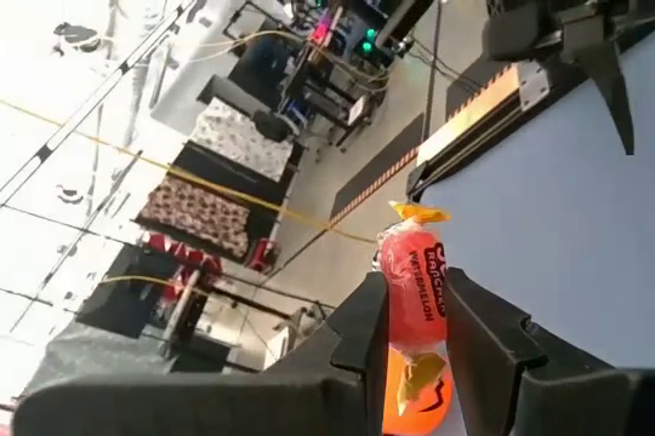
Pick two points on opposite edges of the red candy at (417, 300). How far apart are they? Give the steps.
Physical size ~ 3.1 cm
Endpoints: (408, 229), (423, 348)
Size in the image = sqrt((423 - 408)**2 + (348 - 229)**2) = 120 px
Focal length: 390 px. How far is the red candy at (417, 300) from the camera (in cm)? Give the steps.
Distance from the camera = focal length * physical size / size in the image = 390 * 3.1 / 120 = 10.1 cm
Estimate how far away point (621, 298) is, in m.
0.378
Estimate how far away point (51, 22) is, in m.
3.752
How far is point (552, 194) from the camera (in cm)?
51.9
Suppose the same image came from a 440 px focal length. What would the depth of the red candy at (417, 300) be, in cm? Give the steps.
Distance from the camera = focal length * physical size / size in the image = 440 * 3.1 / 120 = 11.4 cm
